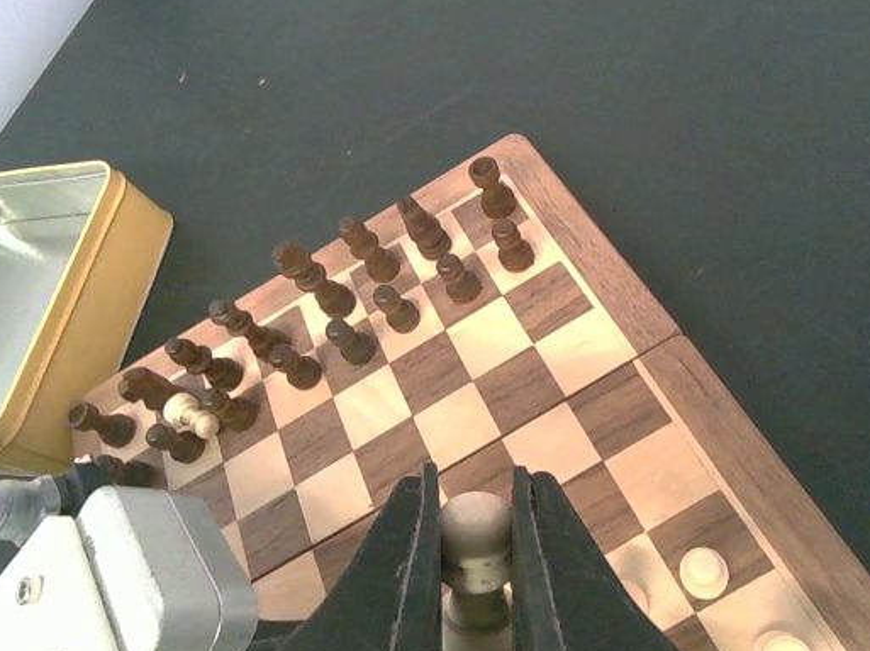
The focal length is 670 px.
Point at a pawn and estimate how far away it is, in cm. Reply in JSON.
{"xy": [402, 314], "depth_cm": 30.4}
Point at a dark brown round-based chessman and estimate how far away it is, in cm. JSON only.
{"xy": [463, 283], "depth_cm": 30.0}
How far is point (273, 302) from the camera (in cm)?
34.9
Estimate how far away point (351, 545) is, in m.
0.270
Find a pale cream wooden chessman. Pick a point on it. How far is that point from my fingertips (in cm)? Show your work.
Where the fingertips would meet: at (473, 512), depth ≈ 9.6 cm
Pale cream wooden chessman: at (704, 568), depth ≈ 22.2 cm
Ahead = object depth - fingertip depth = 22.2 - 9.6 = 12.6 cm
Right of the fingertips ≈ 8.1 cm
Down from the fingertips ≈ 6.3 cm
Total distance = √(ahead² + right² + down²) = √(12.6² + 8.1² + 6.3²) = 16.2 cm
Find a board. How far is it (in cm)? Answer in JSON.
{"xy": [565, 373], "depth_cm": 27.6}
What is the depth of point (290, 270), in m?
0.294
